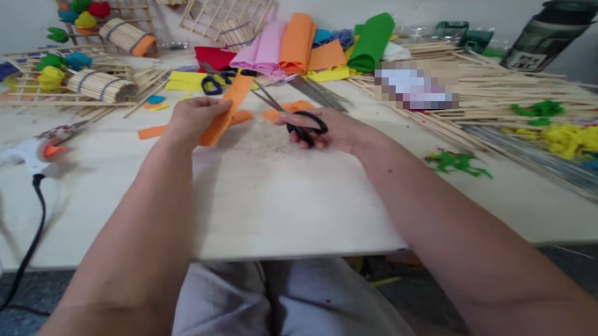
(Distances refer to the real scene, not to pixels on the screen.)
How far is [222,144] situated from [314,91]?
0.238 metres

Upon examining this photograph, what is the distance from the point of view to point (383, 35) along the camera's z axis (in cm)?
60.3

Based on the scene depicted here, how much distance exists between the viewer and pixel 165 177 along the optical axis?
27.1cm

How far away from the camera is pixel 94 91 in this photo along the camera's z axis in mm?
402

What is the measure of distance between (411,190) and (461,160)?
0.151 meters

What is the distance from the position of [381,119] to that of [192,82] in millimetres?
371

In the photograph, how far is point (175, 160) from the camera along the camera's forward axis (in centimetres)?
28.6

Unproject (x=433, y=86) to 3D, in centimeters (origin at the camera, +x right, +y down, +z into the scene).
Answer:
(22.6, -18.6, 49.1)

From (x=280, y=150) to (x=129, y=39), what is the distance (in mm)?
539

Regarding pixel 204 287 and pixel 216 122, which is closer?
pixel 216 122

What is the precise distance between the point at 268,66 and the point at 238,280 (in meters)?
0.499

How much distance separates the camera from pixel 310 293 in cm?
46.8

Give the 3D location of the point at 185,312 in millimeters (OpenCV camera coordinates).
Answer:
(-144, 234, 381)

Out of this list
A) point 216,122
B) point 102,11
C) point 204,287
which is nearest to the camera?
point 216,122

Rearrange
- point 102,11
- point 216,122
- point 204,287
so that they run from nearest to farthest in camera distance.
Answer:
point 216,122 < point 204,287 < point 102,11

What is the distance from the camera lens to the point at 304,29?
23.05 inches

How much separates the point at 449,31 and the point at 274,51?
0.480 m

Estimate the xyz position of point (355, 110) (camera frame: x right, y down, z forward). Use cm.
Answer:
(9.6, -13.2, 48.5)

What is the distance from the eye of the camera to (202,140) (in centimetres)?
34.3

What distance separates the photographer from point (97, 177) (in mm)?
340

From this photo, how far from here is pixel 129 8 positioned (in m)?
0.518

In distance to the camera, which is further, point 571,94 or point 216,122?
point 571,94
